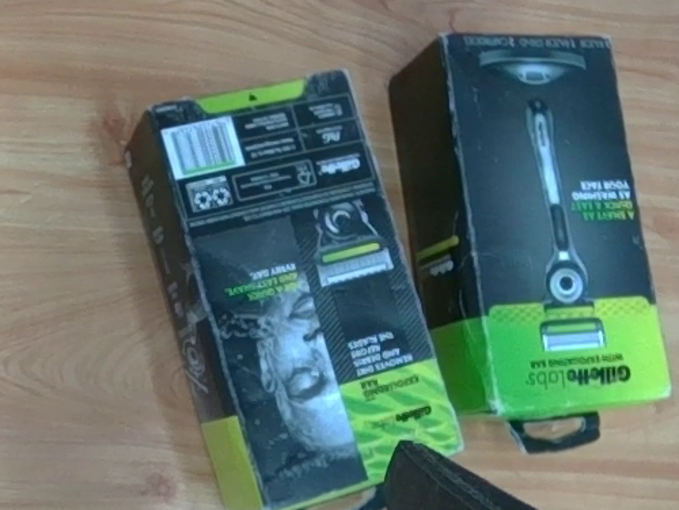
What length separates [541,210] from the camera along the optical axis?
45.0 centimetres

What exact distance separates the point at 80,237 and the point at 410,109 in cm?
18.0

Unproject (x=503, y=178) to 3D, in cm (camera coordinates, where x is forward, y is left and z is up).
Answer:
(44.5, -7.3, 3.4)

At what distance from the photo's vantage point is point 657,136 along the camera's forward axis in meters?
0.56

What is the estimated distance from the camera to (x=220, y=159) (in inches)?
15.15

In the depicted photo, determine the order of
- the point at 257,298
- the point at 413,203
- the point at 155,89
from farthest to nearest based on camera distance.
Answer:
the point at 413,203 > the point at 155,89 > the point at 257,298

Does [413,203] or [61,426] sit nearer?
[61,426]

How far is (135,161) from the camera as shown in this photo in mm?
406

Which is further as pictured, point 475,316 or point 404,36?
point 404,36

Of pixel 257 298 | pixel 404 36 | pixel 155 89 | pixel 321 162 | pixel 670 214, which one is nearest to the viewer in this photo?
pixel 257 298

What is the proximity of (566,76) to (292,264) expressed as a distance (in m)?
0.18

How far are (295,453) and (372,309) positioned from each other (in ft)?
0.24

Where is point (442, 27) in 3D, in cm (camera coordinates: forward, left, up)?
(52.1, -5.2, 12.3)

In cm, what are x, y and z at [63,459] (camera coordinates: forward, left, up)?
(37.6, 12.3, -9.1)

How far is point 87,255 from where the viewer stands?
1.326 ft

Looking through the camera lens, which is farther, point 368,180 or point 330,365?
point 368,180

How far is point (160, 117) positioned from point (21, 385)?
5.27 inches

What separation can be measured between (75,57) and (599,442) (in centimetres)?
33.6

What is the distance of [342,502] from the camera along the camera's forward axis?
40.5cm

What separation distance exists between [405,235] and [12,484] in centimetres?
23.7

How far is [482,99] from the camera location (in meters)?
0.45

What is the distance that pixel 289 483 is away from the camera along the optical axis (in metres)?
0.36

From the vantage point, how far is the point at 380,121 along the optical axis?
0.49 m
